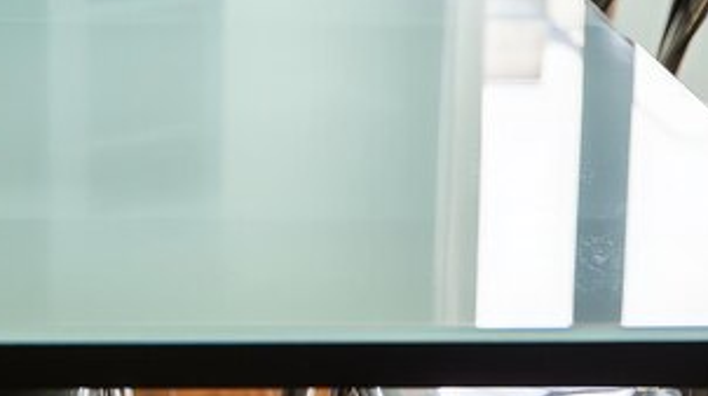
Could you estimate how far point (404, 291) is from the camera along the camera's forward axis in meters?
1.41

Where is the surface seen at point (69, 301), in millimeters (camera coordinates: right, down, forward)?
(-189, 68, 1367)

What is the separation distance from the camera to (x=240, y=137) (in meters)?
1.81

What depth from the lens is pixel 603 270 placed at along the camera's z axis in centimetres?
148

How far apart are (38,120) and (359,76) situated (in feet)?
1.20

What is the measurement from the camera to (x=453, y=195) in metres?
1.65

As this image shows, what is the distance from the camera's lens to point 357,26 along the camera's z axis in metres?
2.30

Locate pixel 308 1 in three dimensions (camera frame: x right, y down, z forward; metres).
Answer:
(-0.05, -0.23, 2.45)

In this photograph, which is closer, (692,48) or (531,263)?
(531,263)

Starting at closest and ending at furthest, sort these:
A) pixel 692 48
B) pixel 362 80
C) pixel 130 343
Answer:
pixel 130 343
pixel 362 80
pixel 692 48

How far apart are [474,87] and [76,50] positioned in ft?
1.38

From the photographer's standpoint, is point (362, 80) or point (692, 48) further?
point (692, 48)

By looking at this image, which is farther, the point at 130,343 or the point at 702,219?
the point at 702,219

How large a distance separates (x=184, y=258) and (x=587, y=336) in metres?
0.29

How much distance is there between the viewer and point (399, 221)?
1574 millimetres

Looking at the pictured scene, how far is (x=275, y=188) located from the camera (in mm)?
1647

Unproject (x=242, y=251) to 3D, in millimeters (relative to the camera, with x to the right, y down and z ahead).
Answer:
(-80, 39, 1480)

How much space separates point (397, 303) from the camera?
1391 millimetres

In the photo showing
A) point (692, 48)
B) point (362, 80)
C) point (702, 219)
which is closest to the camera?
point (702, 219)

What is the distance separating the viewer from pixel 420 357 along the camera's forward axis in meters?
1.41

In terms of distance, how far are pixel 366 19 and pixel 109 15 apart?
0.29 m

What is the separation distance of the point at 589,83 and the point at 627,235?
0.52m

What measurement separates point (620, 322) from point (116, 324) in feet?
1.09
